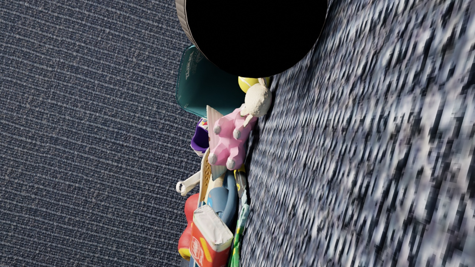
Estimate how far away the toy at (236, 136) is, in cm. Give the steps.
Opposite edges: (244, 103), (224, 165)
True size ~ 13.4 cm
Size in pixels = sqrt((244 - 224)**2 + (165 - 103)**2) = 65 px
Focal length ~ 340 px
Depth = focal length * true size / size in pixels = 340 * 13.4 / 65 = 70.1 cm
